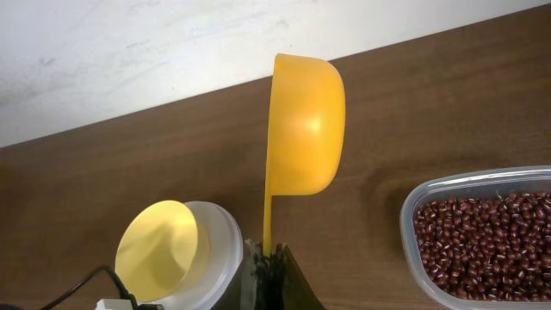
**Question:** Now find how far pixel <89, 118> is from pixel <502, 155>. (Unit: mm) Answer in JSON.
**Answer:** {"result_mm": 810}

**Question:** Please compute the straight-line distance between pixel <405, 133> and pixel <229, 207>. (Unit: mm) Answer in JSON.
**Answer:** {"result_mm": 277}

**Question:** How far into the scene is pixel <89, 118>, counting from the camera in mm? Answer in JSON.
**Answer:** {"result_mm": 680}

